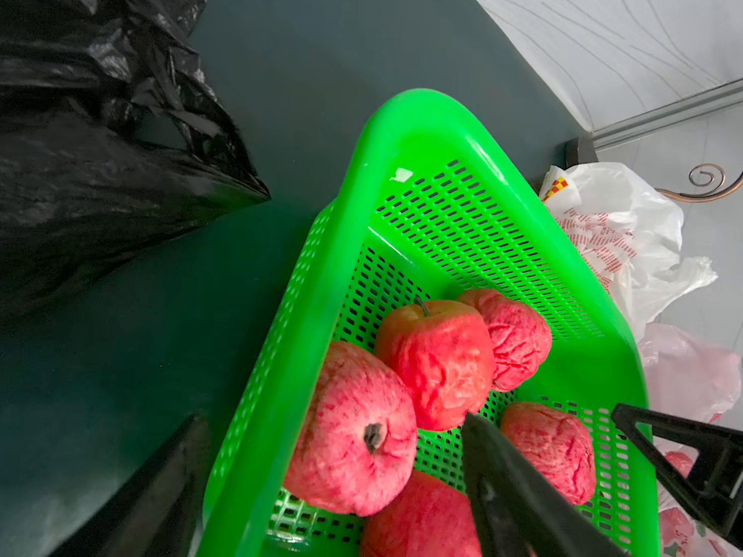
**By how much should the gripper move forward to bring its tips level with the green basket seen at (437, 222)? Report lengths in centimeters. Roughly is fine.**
Something like 15 cm.

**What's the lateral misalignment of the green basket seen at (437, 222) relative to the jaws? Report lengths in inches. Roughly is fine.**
Estimate: 3 in right.

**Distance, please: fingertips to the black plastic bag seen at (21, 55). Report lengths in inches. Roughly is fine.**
About 6 in straight-line.

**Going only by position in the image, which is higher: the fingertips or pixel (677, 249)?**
In the image, pixel (677, 249) appears higher than the fingertips.

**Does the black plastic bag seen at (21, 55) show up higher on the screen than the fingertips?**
Yes.

